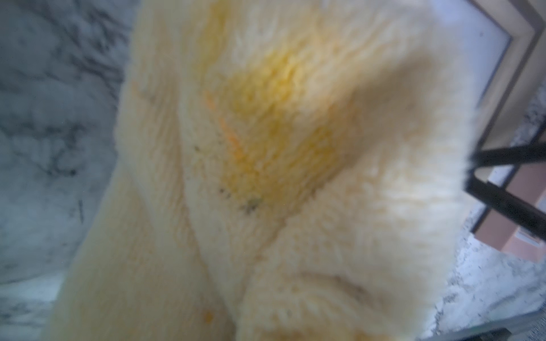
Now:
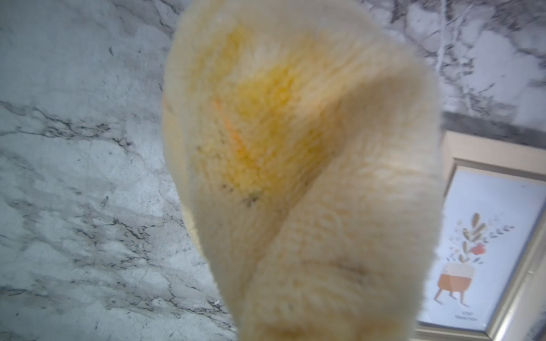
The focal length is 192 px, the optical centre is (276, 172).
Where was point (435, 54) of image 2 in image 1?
out of view
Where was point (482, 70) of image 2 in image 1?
out of view
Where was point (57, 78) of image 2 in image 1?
out of view
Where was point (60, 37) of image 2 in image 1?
out of view
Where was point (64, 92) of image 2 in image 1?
out of view
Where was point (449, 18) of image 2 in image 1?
out of view
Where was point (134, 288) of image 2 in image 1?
out of view
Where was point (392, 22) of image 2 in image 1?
out of view
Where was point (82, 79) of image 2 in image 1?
out of view
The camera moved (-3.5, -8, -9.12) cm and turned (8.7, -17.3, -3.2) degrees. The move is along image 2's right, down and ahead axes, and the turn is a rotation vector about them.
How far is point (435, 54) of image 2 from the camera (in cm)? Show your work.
In image 1: out of view, so can't triangulate
Depth ≈ 14.1 cm
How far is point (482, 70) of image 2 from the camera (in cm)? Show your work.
In image 1: out of view, so can't triangulate
Depth ≈ 14.4 cm
